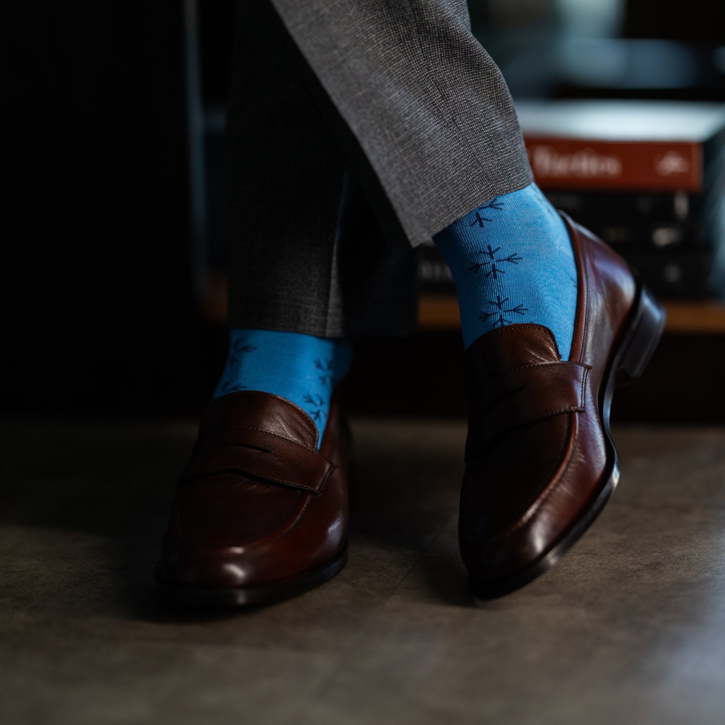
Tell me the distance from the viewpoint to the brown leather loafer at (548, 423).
67 cm
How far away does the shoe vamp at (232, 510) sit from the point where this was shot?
67 cm
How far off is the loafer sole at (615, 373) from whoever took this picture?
75 cm
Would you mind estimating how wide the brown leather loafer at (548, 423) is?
8 cm
